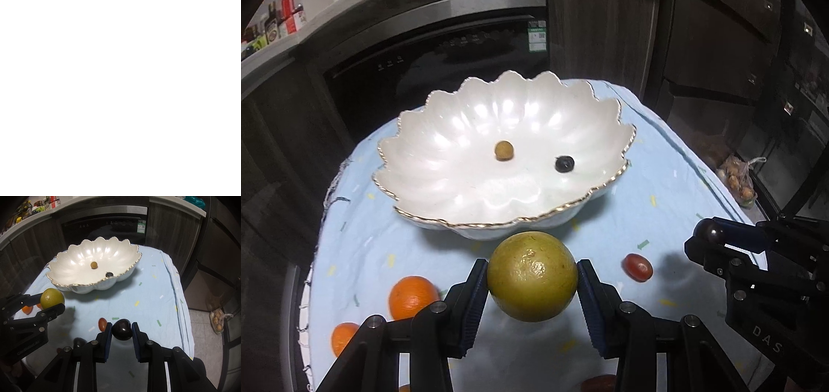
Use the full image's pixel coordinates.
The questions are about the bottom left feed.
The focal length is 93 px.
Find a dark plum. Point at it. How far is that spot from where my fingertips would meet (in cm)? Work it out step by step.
Where the fingertips would meet: at (123, 326), depth: about 12.9 cm
Dark plum: at (122, 329), depth: about 10.7 cm
Forward = object depth - fingertip depth = 10.7 - 12.9 = -2.2 cm
Right of the fingertips: about -0.1 cm
Down from the fingertips: about -0.2 cm
Straight-line distance = sqrt(forward^2 + right^2 + down^2) = sqrt((-2.2)^2 + (-0.1)^2 + (-0.2)^2) = 2.2 cm
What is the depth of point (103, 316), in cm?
18.8
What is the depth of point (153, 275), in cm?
26.2
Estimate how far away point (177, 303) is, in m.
0.197
